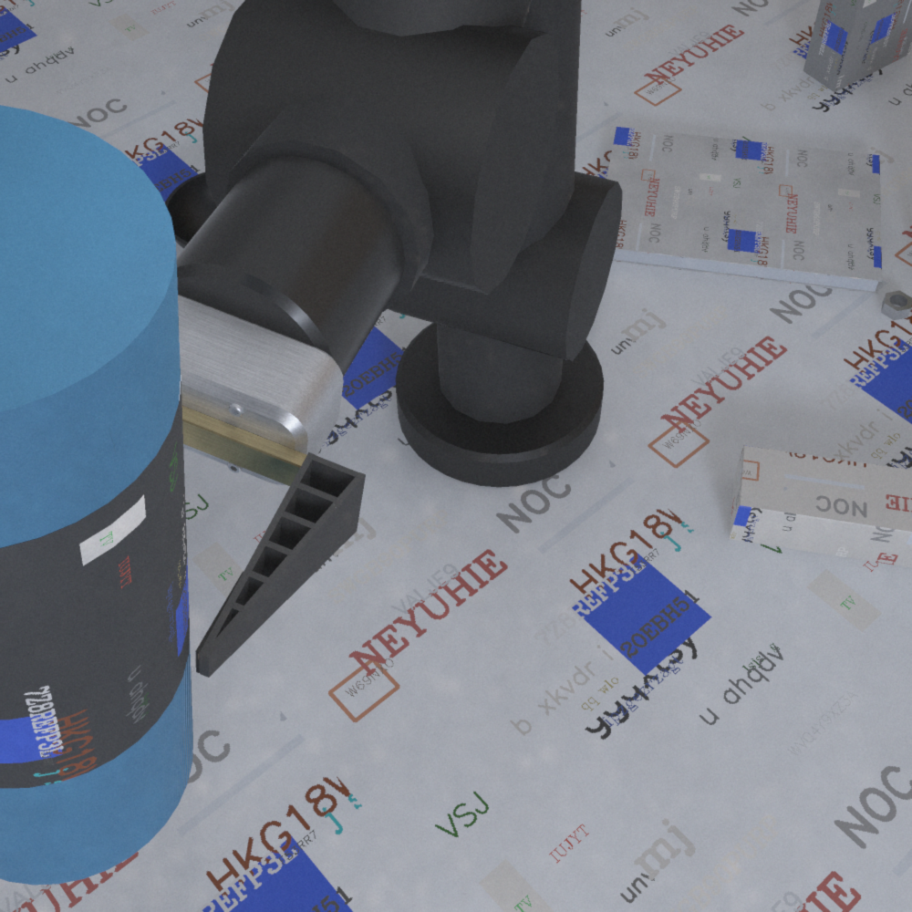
[request] Work out how far the nut located at (896, 300) is from the camera's viewpoint. Tell me briefly.
[reply] Roughly 905 mm.
[request] depth check: the bottle located at (88, 507) vs the spot at (585, 442), which is farther
Answer in a sentence.
[reply] I'd go with the spot at (585, 442).
[request] Please determine whether the spot at (253, 341) is closer to the camera than the book located at (749, 209).
[reply] Yes
[request] Is the spot at (448, 822) further away from the camera than the spot at (150, 28)?
[reply] No
[request] What's the as-the-crow-flies distance from the book located at (749, 209) to the spot at (253, 341)? Tell me briefly.
[reply] About 639 mm apart.
[request] What distance separates the spot at (36, 804) from the camera? Tell me briefly.
[reply] Depth: 335 mm.
[request] Camera distance of the spot at (577, 696)? Tell me briefly.
[reply] Roughly 720 mm from the viewpoint.
